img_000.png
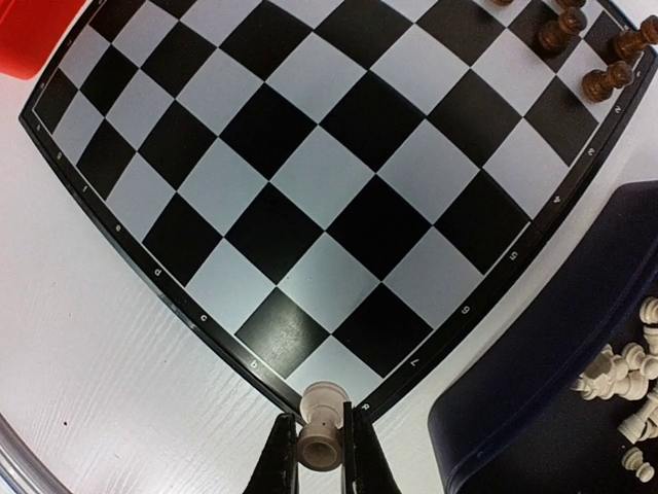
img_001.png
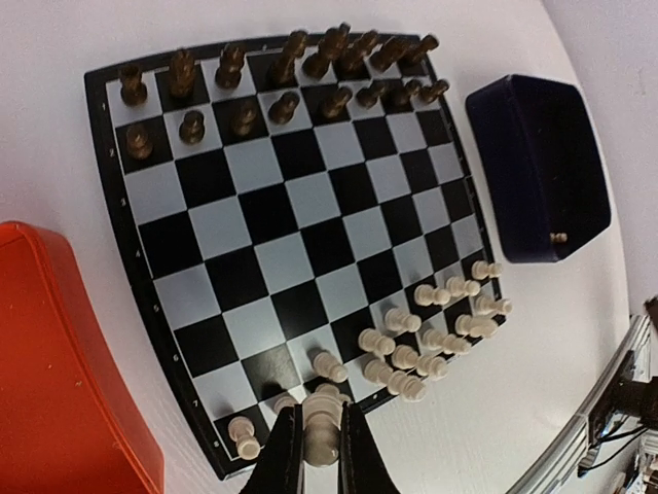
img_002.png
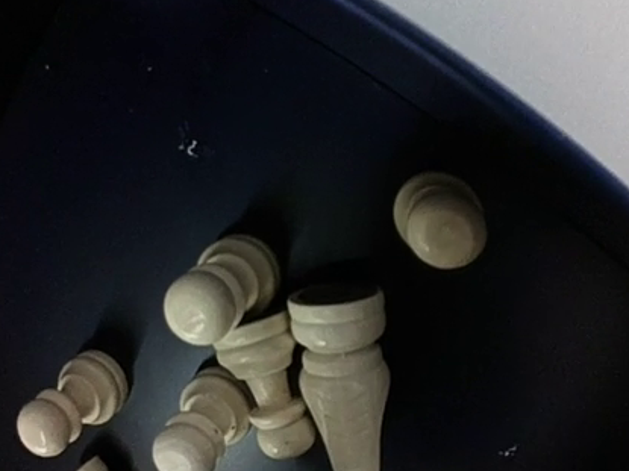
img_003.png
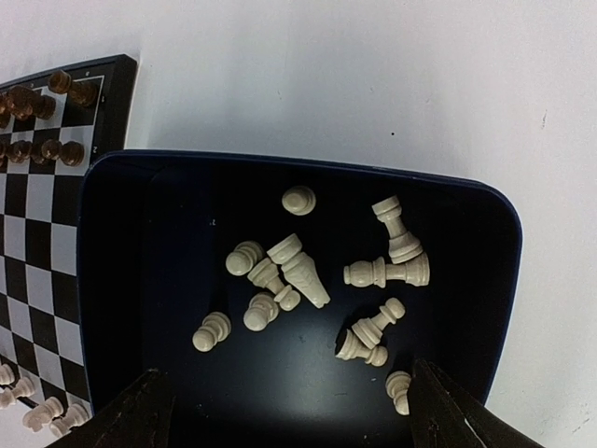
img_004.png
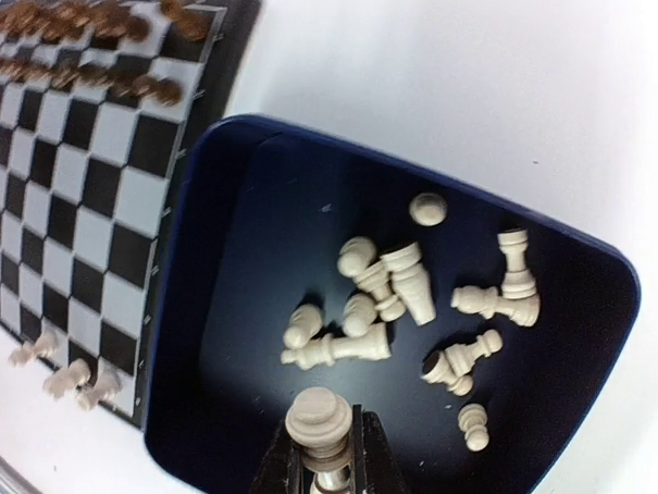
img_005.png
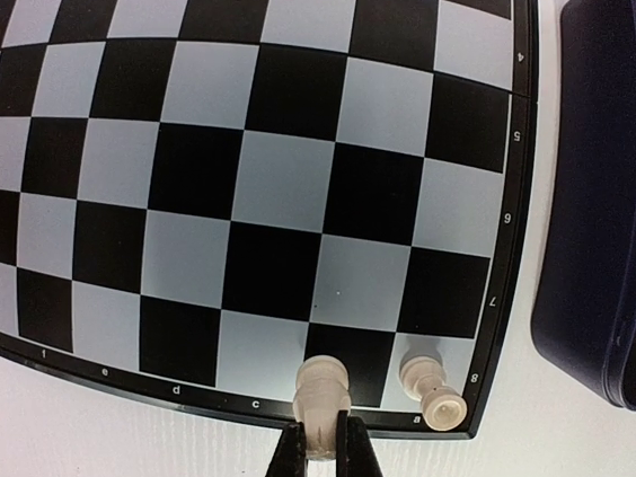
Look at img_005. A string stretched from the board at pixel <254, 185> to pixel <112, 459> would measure 6.1in.
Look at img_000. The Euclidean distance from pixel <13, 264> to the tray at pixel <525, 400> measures 12.4in.
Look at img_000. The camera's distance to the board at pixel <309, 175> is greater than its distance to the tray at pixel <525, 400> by 1.4in.
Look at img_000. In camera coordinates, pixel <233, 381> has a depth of 6.9in.
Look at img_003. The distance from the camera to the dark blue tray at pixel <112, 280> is 5.9in.
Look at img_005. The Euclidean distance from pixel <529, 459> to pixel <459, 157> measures 6.3in.
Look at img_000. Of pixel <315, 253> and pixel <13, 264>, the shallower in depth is pixel <315, 253>.
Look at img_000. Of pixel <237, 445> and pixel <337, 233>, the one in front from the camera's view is pixel <337, 233>.
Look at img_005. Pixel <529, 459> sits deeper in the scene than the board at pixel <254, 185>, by 1.1in.
